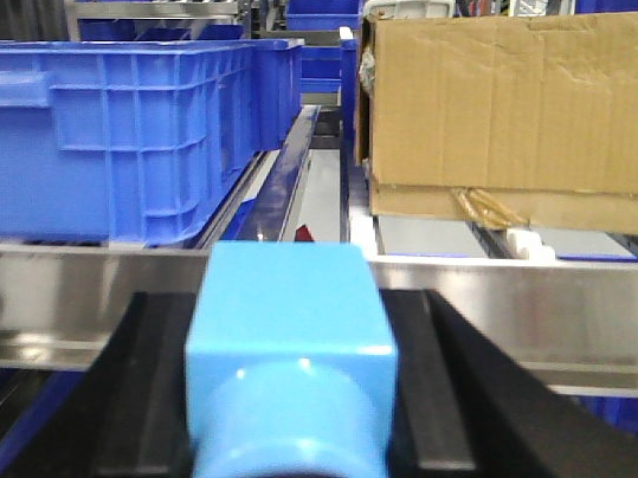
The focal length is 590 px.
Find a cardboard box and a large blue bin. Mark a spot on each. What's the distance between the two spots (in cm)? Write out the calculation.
Cardboard box: pixel (532, 111), depth ≈ 52.9 cm
Large blue bin: pixel (78, 141), depth ≈ 47.7 cm
Difference in the image plane ≈ 39.0 cm
Depth difference = 52.9 − 47.7 = 5.2 cm
Distance = √(difference in the image plane² + depth difference²) = √(39.0² + 5.2²) = 39.3 cm
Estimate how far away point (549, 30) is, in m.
0.51
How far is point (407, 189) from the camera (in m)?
0.57
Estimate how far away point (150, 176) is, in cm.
48.8
